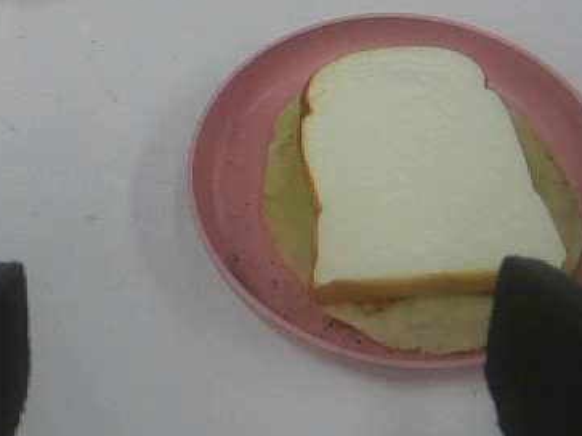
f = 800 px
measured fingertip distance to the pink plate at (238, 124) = 32.0 centimeters
